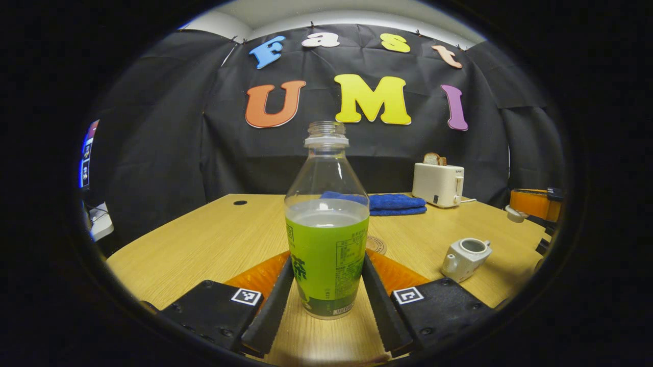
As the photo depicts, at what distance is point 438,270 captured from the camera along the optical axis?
16.9 centimetres

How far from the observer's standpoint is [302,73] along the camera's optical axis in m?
0.60

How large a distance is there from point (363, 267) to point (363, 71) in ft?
2.79

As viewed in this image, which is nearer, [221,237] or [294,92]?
[221,237]

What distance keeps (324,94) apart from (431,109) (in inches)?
20.25

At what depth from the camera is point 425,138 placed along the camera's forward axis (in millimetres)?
612

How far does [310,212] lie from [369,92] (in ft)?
2.38

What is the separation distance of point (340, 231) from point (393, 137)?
0.65 meters

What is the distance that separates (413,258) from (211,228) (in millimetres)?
426

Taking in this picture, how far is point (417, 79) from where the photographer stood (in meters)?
0.56

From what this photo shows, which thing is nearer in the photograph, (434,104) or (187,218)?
(187,218)

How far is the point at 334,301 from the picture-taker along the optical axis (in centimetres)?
10.2

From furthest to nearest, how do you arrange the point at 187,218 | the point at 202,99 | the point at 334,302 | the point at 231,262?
the point at 202,99
the point at 187,218
the point at 231,262
the point at 334,302

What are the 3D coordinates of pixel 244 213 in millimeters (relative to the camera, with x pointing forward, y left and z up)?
(421, 235, -89)

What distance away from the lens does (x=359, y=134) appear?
617 mm

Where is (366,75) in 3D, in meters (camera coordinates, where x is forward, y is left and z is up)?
(0.577, -0.188, 0.592)

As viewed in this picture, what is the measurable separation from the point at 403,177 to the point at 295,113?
1.817ft

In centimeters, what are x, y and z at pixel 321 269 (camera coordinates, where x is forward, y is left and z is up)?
(9.6, 0.3, -6.3)

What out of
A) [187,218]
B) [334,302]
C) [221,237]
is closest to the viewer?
[334,302]

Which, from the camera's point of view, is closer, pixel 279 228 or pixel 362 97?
pixel 279 228

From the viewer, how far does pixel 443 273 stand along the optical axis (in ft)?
0.50

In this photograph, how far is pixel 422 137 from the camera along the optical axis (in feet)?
2.01

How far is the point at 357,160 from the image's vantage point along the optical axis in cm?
63.0
